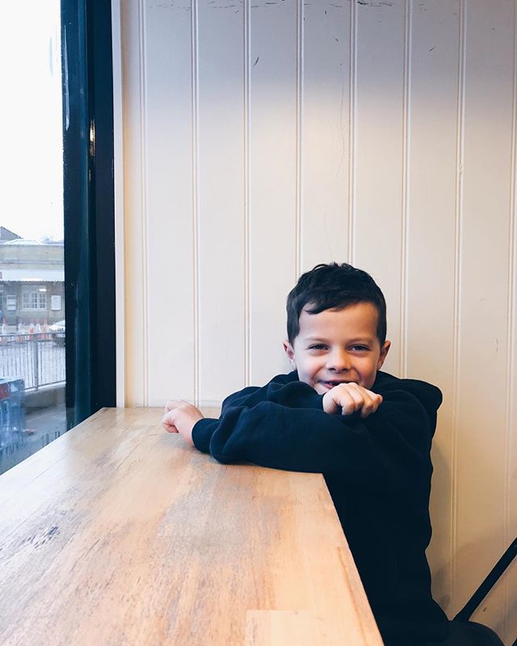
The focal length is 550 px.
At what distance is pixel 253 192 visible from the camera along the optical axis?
134 centimetres

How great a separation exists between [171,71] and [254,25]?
0.23m

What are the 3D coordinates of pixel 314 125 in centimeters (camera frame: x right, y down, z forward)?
(14, -48, 133)

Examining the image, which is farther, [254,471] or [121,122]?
[121,122]

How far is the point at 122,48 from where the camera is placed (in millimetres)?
1332

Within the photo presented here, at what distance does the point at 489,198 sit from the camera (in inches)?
52.7

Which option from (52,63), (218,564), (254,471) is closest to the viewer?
(218,564)

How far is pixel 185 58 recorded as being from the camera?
1328 mm

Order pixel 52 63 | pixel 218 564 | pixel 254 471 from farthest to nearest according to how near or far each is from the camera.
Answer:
pixel 52 63, pixel 254 471, pixel 218 564

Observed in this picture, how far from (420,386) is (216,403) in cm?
52

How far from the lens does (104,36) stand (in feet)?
4.38

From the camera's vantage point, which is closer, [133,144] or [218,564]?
[218,564]

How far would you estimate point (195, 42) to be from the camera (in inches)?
52.2

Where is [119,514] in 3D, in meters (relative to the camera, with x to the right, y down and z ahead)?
(-0.17, 0.23, 0.67)

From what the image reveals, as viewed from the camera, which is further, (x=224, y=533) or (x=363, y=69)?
(x=363, y=69)

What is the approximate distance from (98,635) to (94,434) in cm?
71

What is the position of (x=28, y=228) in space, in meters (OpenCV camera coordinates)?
(-0.46, -0.19, 1.10)

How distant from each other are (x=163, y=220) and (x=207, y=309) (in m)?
0.24

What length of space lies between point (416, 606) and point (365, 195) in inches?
35.2

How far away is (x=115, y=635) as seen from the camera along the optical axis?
1.35 ft

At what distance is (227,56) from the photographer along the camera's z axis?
1326 mm

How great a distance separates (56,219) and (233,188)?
16.5 inches

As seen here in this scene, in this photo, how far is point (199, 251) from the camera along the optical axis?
4.42 feet
